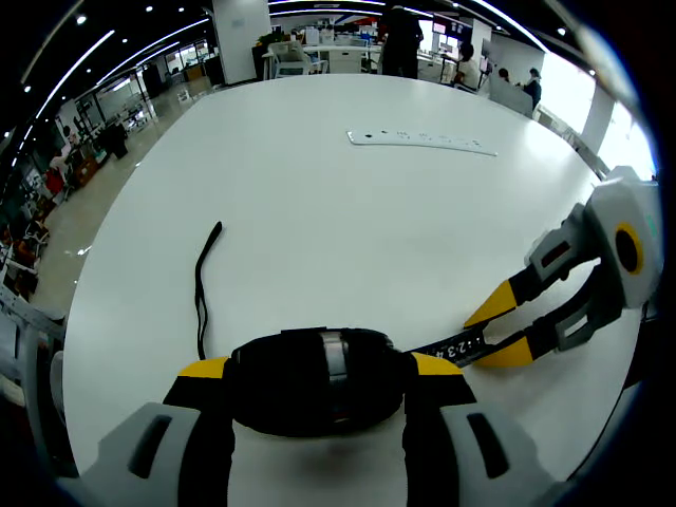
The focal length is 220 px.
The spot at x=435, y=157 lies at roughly 11.1 in from the camera.
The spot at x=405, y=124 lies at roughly 13.6 in from the camera.
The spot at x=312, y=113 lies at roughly 14.5 in from the camera.
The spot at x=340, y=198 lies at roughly 9.0 in from the camera.
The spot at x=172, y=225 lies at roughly 8.6 in from the camera.
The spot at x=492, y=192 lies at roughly 9.6 in from the camera.
